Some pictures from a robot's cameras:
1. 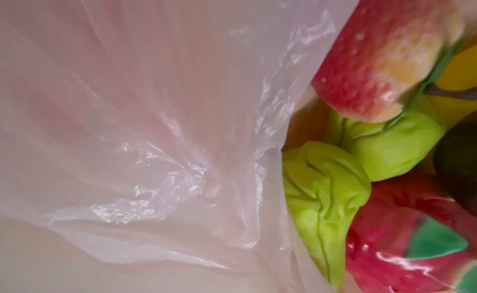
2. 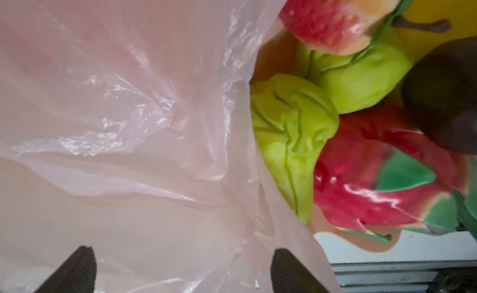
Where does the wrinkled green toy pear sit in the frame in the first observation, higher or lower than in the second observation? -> Lower.
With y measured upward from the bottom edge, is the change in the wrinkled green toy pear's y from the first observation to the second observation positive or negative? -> Positive.
